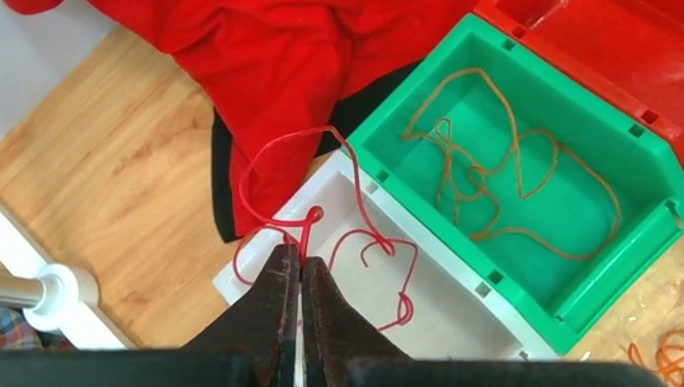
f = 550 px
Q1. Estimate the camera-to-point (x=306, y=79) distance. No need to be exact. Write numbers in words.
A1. four hundred thirteen millimetres

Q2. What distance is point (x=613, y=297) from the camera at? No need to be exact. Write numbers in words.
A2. three hundred thirty-three millimetres

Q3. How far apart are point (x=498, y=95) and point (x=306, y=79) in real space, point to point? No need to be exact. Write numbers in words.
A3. one hundred thirty-eight millimetres

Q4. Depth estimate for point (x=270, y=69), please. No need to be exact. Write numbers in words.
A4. four hundred nineteen millimetres

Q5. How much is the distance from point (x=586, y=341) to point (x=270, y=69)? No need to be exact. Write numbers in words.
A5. two hundred ninety-one millimetres

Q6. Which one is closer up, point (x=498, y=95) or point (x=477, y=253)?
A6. point (x=477, y=253)

